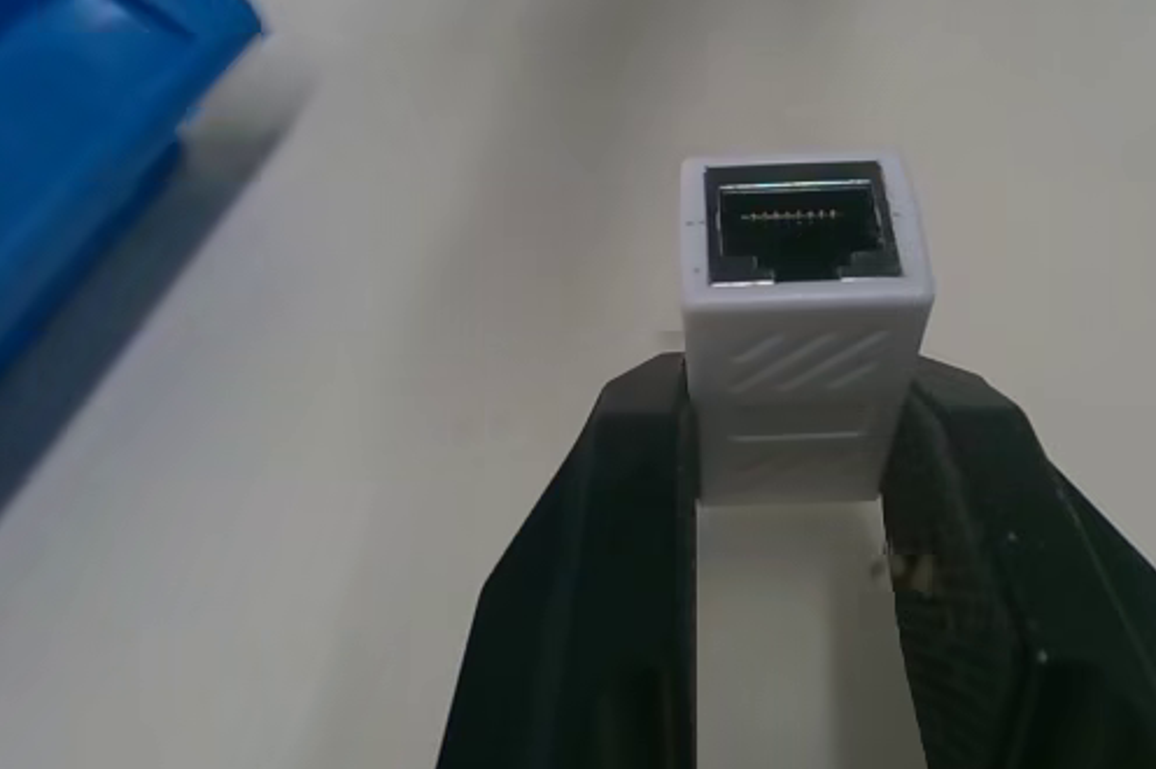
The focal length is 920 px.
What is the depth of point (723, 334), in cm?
7.9
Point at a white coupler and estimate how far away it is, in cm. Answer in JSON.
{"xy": [798, 318], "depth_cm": 7.7}
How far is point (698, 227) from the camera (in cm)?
8.1
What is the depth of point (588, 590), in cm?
6.4
